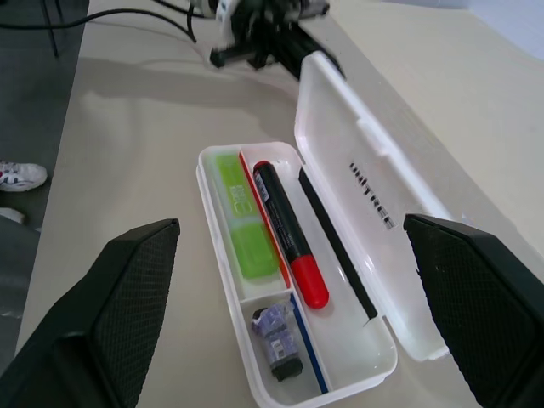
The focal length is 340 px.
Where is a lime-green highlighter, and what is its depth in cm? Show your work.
Location: (256, 254)
Opposite edges: (227, 220), (258, 210)
Size in the image = √((258 − 227)² + (220 − 210)²) = 33 px
Physical size ≈ 2.5 cm
Distance from the camera = focal length × physical size ÷ size in the image = 340 × 2.5 ÷ 33 = 25.8 cm
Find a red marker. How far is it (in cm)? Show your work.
Location: (293, 242)
Opposite edges: (279, 239), (301, 230)
Size in the image = √((301 − 279)² + (239 − 230)²) = 24 px
Physical size ≈ 1.7 cm
Distance from the camera = focal length × physical size ÷ size in the image = 340 × 1.7 ÷ 24 = 24.1 cm
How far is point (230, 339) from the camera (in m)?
0.206
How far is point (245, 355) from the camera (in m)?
0.198
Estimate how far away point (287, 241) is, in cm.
24.1
